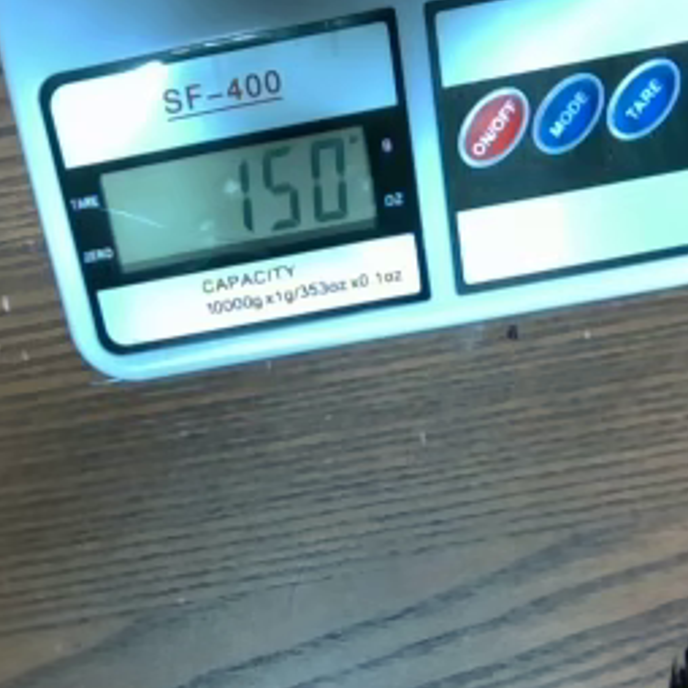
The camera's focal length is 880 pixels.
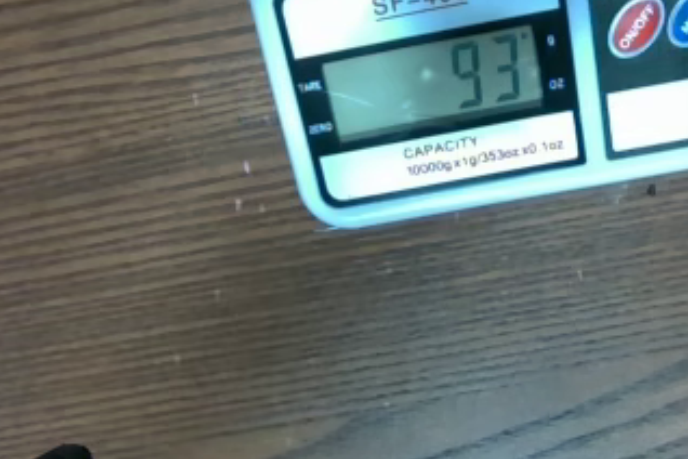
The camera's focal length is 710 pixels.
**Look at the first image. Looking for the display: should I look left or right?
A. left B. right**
A

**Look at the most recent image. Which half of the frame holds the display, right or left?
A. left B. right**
B

